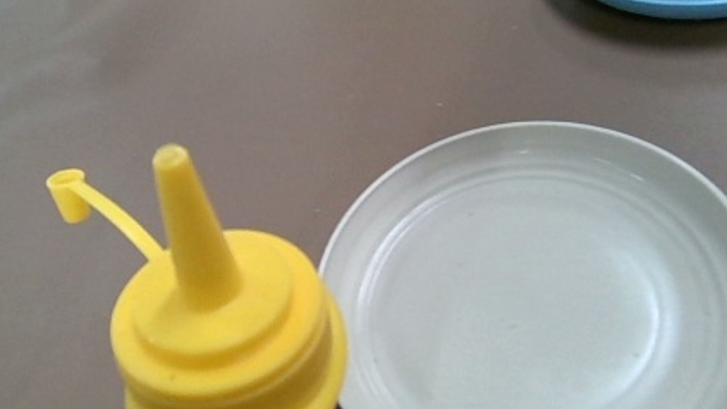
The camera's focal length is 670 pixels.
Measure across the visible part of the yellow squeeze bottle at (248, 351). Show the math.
True span ≈ 4.1 cm
Edges: (126, 393), (341, 320)
Span in the image = √((341 − 126)² + (393 − 320)²) = 227 px
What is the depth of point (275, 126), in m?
0.472
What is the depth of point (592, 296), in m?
0.310
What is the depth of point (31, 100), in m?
0.612
